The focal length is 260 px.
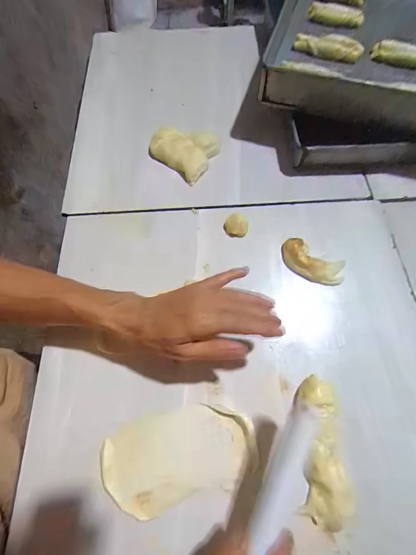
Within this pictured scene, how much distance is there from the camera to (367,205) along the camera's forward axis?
0.413 m

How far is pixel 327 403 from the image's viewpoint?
0.961ft

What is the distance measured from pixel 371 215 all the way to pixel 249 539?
42.8cm

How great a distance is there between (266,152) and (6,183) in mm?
392

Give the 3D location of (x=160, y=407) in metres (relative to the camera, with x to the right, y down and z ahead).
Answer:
(-0.057, 0.154, 0.311)

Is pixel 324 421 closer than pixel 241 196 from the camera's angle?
Yes

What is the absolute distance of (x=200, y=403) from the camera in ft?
1.016

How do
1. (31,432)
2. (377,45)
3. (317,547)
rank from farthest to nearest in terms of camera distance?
(377,45), (31,432), (317,547)

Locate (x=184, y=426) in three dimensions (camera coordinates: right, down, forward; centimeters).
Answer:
(-2.7, 17.1, 30.0)

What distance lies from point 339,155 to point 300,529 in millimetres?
486

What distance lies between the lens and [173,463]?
28.5 cm

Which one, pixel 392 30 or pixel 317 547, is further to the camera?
pixel 392 30

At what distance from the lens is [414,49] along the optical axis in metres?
0.458

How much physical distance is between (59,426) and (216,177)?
17.37 inches

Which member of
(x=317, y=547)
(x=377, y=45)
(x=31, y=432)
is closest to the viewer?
(x=317, y=547)

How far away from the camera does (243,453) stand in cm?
28.1

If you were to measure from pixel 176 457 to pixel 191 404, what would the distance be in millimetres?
54

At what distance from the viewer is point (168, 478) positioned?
0.279 metres

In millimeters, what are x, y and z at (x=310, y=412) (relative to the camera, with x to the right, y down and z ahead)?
(116, 152, 294)

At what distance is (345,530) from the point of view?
26.4 centimetres

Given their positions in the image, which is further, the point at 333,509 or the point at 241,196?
the point at 241,196

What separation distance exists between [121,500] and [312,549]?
7.80 inches

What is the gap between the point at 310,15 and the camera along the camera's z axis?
1.659 ft
